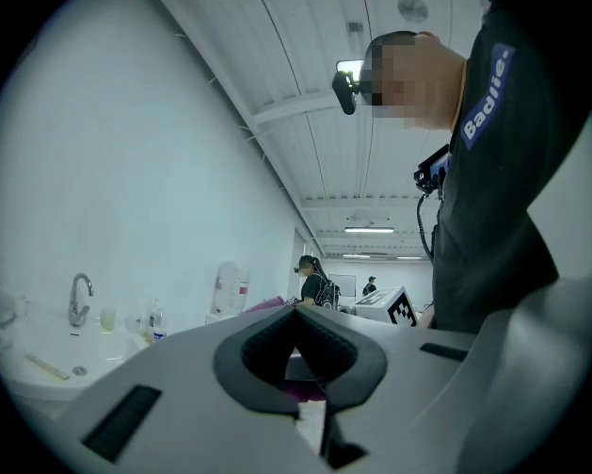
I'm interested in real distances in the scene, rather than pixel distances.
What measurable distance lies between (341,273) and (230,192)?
15.961ft

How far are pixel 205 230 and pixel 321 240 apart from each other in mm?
3958

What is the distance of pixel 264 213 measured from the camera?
1.942 metres

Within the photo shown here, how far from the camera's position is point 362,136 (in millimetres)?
1434

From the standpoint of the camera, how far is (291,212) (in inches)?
115.16

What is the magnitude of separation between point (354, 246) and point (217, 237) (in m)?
4.500

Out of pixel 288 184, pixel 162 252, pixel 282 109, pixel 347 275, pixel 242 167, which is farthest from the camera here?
pixel 347 275

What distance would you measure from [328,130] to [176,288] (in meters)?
2.176

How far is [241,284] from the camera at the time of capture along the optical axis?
1125 millimetres

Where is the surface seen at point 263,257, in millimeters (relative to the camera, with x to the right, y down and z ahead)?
(-456, 288, 1923)

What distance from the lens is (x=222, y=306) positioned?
103.5 centimetres

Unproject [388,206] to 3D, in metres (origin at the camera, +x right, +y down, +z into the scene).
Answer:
(1.786, -0.584, 2.447)

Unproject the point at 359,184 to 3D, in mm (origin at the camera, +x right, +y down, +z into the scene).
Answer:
(1094, -916, 2268)

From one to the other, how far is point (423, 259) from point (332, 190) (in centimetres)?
470.6

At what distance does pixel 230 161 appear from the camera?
1.269m

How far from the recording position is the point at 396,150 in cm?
148.0

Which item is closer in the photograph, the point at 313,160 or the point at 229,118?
the point at 229,118

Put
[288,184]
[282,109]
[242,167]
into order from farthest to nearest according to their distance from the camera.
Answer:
[288,184] > [242,167] > [282,109]

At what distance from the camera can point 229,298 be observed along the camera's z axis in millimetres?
1054

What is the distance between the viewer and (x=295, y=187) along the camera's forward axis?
259.8 cm

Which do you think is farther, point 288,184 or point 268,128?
point 288,184

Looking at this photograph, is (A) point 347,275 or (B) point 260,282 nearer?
(B) point 260,282

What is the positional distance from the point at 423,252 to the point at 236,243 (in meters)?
5.895
